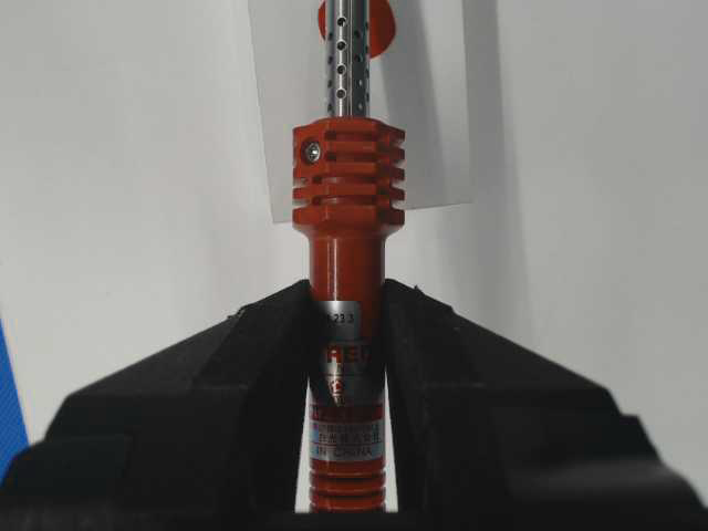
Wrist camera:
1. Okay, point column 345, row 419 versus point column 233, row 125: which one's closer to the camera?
Point column 345, row 419
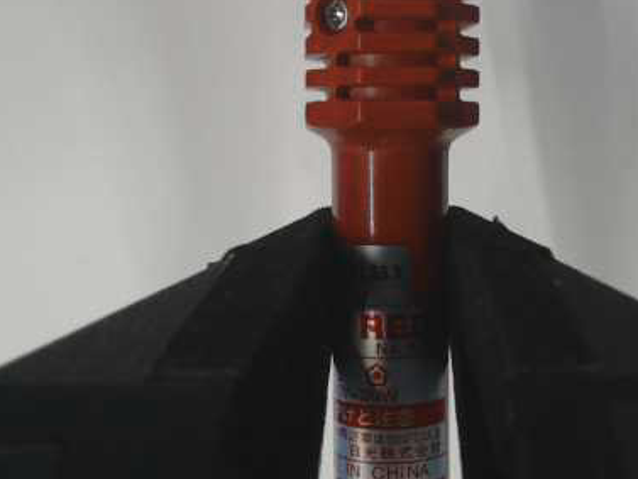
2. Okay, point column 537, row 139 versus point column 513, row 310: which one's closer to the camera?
Point column 513, row 310
